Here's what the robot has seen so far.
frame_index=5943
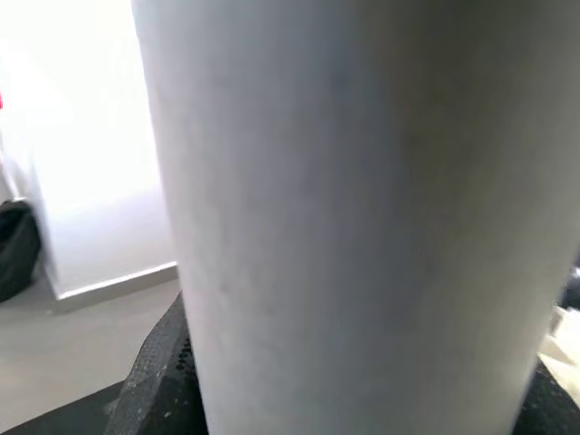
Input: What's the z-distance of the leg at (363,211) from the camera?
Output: About 47 mm.
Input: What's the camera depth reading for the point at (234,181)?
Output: About 50 mm.
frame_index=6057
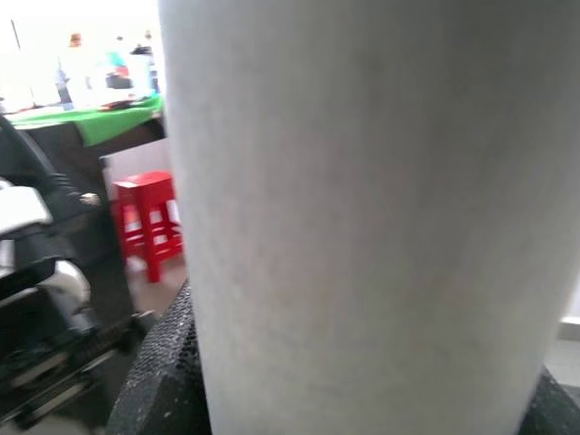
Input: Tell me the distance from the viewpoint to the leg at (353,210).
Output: About 47 mm.
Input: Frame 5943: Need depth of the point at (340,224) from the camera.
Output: About 48 mm.
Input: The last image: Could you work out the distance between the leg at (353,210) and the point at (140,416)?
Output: About 44 mm.
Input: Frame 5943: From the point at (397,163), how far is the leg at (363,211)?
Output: About 7 mm.
